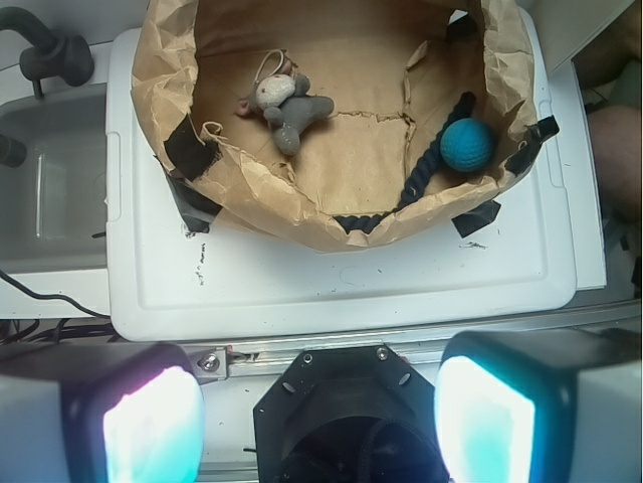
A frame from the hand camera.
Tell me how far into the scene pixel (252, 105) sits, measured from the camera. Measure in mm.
It's 267 mm away.
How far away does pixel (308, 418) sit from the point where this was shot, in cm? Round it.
It's about 21 cm away.
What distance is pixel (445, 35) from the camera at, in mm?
Roughly 281 mm.
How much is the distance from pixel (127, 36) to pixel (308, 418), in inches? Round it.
Straight line: 15 in.
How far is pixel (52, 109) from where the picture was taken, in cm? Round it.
Looks like 32 cm.
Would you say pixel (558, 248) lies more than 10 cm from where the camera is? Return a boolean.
True
